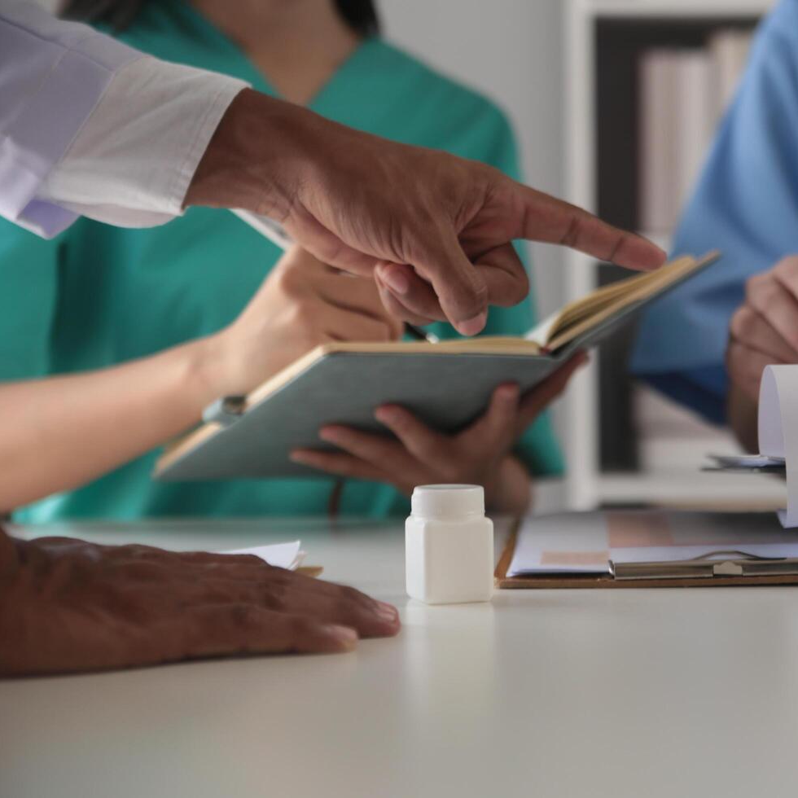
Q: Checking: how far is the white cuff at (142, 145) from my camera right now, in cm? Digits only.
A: 66.8
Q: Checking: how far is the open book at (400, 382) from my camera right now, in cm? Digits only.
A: 80.4
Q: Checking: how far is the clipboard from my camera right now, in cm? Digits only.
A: 69.0
